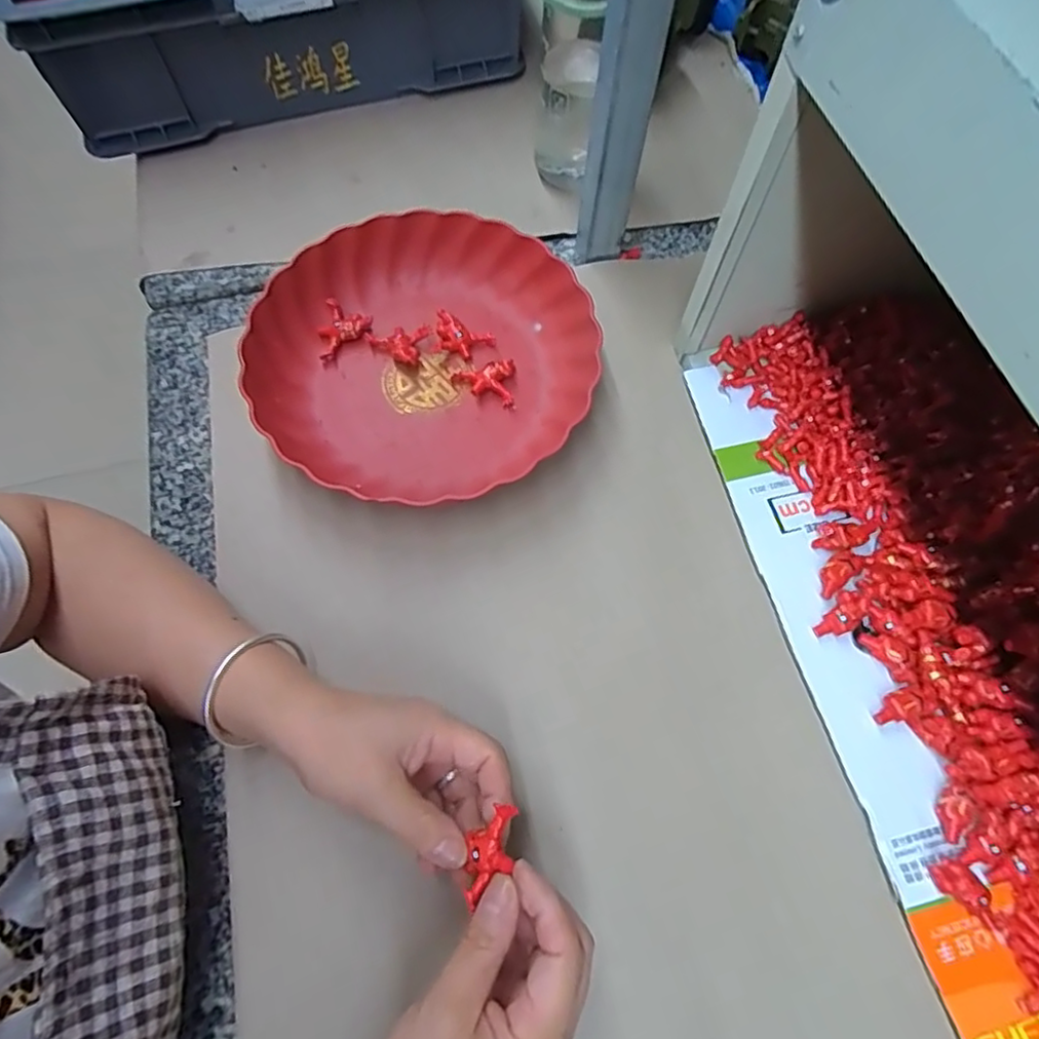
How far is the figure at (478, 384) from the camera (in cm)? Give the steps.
Edges: (451, 375), (513, 375)
Actual size ≈ 4.7 cm
Size in the image = 513 − 451 = 62 px
Focal length ≈ 620 px
Depth = focal length × actual size ÷ size in the image = 620 × 4.7 ÷ 62 = 47.0 cm
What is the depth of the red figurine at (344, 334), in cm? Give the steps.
Edges: (329, 298), (328, 362)
Actual size ≈ 4.9 cm
Size in the image = √((329 − 328)² + (362 − 298)²) = 64 px
Depth = focal length × actual size ÷ size in the image = 620 × 4.9 ÷ 64 = 47.5 cm
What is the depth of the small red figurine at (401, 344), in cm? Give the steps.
Edges: (366, 334), (428, 334)
Actual size ≈ 4.7 cm
Size in the image = 428 − 366 = 62 px
Depth = focal length × actual size ÷ size in the image = 620 × 4.7 ÷ 62 = 47.0 cm
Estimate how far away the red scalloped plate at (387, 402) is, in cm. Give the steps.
Edges: (238, 357), (602, 359)
Actual size ≈ 26.7 cm
Size in the image = √((602 − 238)² + (359 − 357)²) = 364 px
Depth = focal length × actual size ÷ size in the image = 620 × 26.7 ÷ 364 = 45.5 cm
